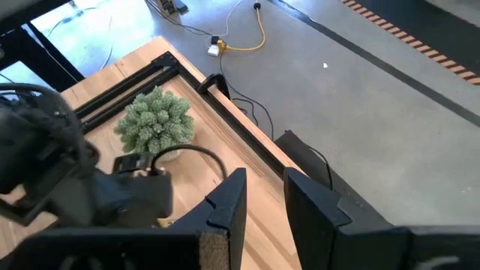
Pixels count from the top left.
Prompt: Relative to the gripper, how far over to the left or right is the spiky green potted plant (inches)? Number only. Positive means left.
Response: 7.0

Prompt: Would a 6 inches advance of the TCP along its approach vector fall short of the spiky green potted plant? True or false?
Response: True.

